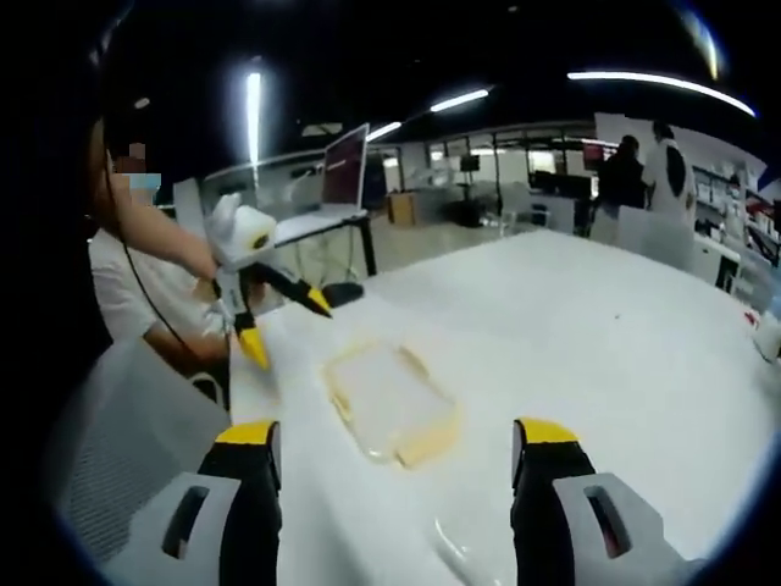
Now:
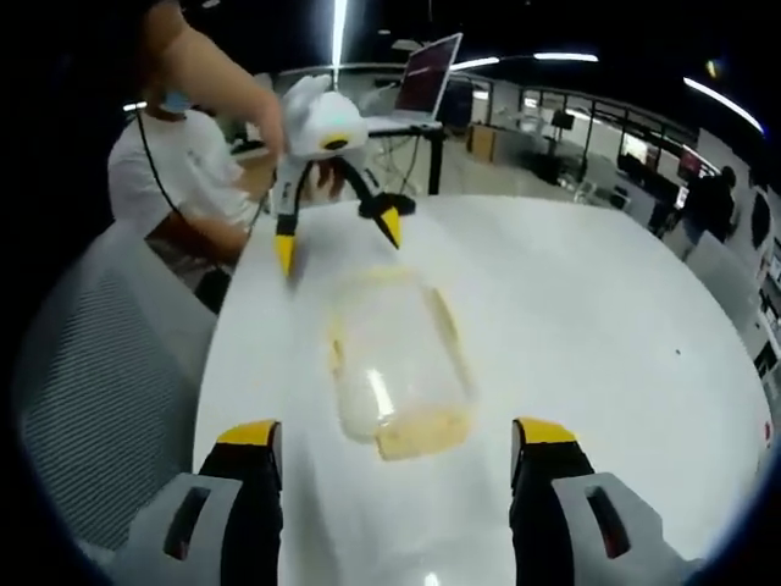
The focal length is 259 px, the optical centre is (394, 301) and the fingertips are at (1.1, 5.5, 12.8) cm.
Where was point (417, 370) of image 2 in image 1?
[408, 406]
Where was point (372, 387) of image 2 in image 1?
[379, 425]
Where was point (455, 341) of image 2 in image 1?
[428, 375]
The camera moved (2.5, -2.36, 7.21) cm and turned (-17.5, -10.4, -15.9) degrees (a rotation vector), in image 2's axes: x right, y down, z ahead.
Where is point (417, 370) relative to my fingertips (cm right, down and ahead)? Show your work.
Match in image 1: (408, 406)
Lens distortion: too large to triangulate
Estimated depth ~ 21.1 cm
Right of the camera ~ 2.0 cm
Down from the camera ~ 5.8 cm
Offset = (right, down, depth) - fingertips = (2.0, 5.8, 21.1) - (1.1, 5.5, 12.8) = (0.9, 0.3, 8.3) cm
Is that point where the fingertips would close? no
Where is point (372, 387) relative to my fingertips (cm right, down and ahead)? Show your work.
Match in image 1: (379, 425)
Lens distortion: too large to triangulate
Estimated depth ~ 19.8 cm
Right of the camera ~ -1.7 cm
Down from the camera ~ 6.9 cm
Offset = (right, down, depth) - fingertips = (-1.7, 6.9, 19.8) - (1.1, 5.5, 12.8) = (-2.8, 1.4, 7.0) cm
Is that point where the fingertips would close? no
